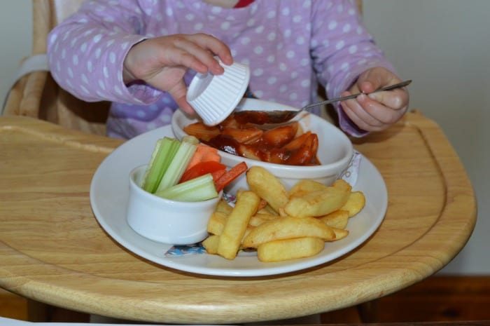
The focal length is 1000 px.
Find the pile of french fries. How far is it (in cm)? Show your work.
Location: (282, 218)
Opposite edges: (208, 231), (365, 202)
Span in the image = sqrt((365 - 208)^2 + (231 - 202)^2) = 160 px
Real span: about 13.7 cm
Distance = focal length * real span / span in the image = 1000 * 13.7 / 160 = 85.6 cm
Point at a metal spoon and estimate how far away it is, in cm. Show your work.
Location: (292, 113)
Opposite edges: (236, 120), (410, 81)
Span in the image = sqrt((410 - 236)^2 + (120 - 81)^2) = 178 px
Real span: about 17.9 cm
Distance = focal length * real span / span in the image = 1000 * 17.9 / 178 = 100.6 cm
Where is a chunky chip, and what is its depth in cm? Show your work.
Location: (288, 231)
Opposite edges: (243, 238), (329, 226)
Span in the image = sqrt((329 - 243)^2 + (238 - 226)^2) = 87 px
Real span: about 7.3 cm
Distance = focal length * real span / span in the image = 1000 * 7.3 / 87 = 83.9 cm
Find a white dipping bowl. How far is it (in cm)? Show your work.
Location: (288, 174)
Opposite edges: (173, 129), (351, 157)
Span in the image = sqrt((351 - 173)^2 + (157 - 129)^2) = 180 px
Real span: about 17.6 cm
Distance = focal length * real span / span in the image = 1000 * 17.6 / 180 = 97.8 cm
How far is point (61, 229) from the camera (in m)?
0.896
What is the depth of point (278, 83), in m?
1.260
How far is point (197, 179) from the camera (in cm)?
86.4
